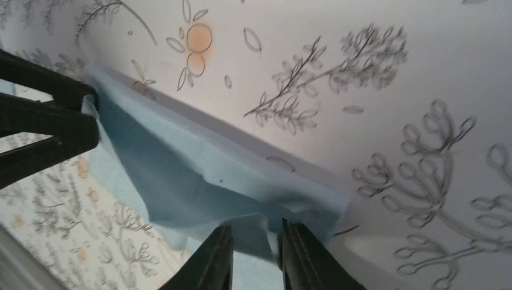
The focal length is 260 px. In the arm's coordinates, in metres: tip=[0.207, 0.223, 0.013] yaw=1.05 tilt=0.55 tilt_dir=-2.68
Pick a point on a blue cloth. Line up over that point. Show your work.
Blue cloth: at (207, 185)
Going straight down, the gripper lands at: (265, 236)
Error right in the picture ≈ -0.027 m
Error up in the picture ≈ 0.017 m
Picture right, in the arm's axes = (cos(yaw), sin(yaw)) = (cos(1.05), sin(1.05)) = (0.498, 0.867)
Picture up, in the arm's axes = (-sin(yaw), cos(yaw)) = (-0.867, 0.498)
Move = error right × picture right + error up × picture up = -0.027 × (0.498, 0.867) + 0.017 × (-0.867, 0.498) = (-0.028, -0.015) m
New position = tip + move = (0.207, 0.223) + (-0.028, -0.015) = (0.179, 0.208) m
Length of the move = √((-0.028)² + (-0.015)²) = 0.032 m
Lined up already (within 0.02 m)? 0.032 ≥ 0.02, so no
